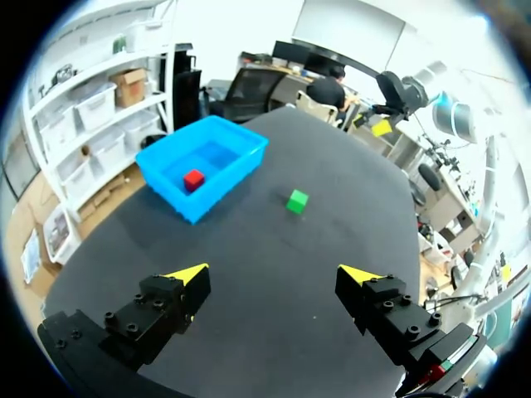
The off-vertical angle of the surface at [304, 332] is 90°.
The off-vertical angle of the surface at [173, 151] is 5°.
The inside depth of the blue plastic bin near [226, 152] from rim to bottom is 68 mm.
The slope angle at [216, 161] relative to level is 1°.
